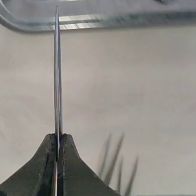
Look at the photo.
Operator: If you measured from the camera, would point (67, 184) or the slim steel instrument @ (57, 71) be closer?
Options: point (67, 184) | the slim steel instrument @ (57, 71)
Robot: point (67, 184)
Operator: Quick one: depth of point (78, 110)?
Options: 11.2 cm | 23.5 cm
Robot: 23.5 cm
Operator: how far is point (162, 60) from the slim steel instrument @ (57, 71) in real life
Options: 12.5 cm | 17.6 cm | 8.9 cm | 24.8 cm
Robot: 8.9 cm
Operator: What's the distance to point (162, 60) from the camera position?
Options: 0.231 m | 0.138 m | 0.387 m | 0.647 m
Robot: 0.231 m
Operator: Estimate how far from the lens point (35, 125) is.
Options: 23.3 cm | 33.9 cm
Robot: 23.3 cm
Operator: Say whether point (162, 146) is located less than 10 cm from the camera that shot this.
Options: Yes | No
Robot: No
